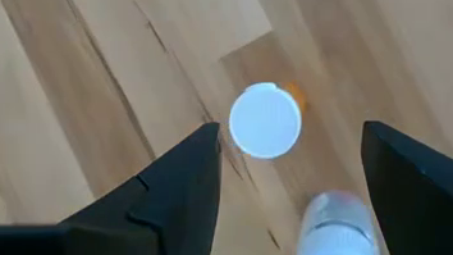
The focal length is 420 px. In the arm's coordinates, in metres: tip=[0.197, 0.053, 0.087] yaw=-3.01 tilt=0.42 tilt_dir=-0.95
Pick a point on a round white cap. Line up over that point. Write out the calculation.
Round white cap: at (266, 115)
Going straight down, the gripper lands at: (322, 105)
Offset right in the picture ≈ -0.016 m
Offset up in the picture ≈ 0.002 m
Picture right, in the arm's axes = (cos(yaw), sin(yaw)) = (cos(-3.01), sin(-3.01)) = (-0.991, -0.131)
Picture up, in the arm's axes = (-sin(yaw), cos(yaw)) = (0.131, -0.991)
Move = offset right × picture right + offset up × picture up = -0.016 × (-0.991, -0.131) + 0.002 × (0.131, -0.991) = (0.016, 0.000) m
Goal = tip + move = (0.197, 0.053) + (0.016, 0.000) = (0.213, 0.053) m
Length of the move = √(0.016² + 0.000²) = 0.016 m
Lined up to begin with (within 0.02 m)? 0.016 < 0.02, so yes
